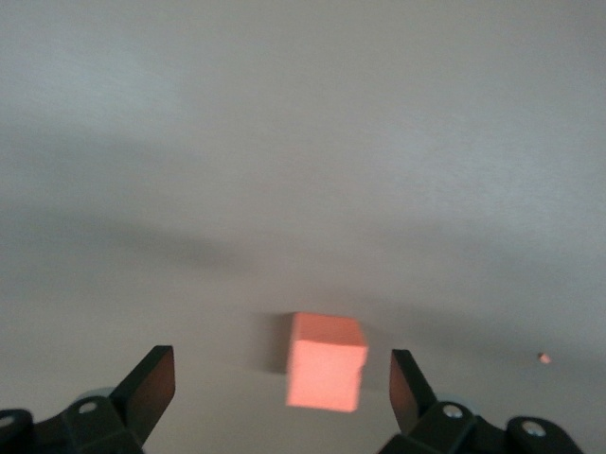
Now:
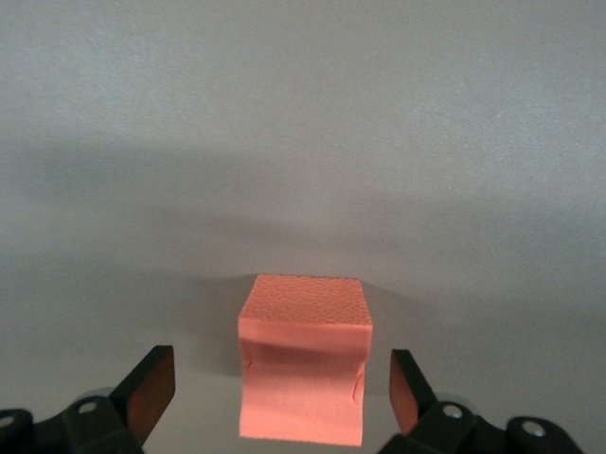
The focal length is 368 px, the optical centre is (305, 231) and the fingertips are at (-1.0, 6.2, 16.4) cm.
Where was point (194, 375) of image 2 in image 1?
[250, 372]
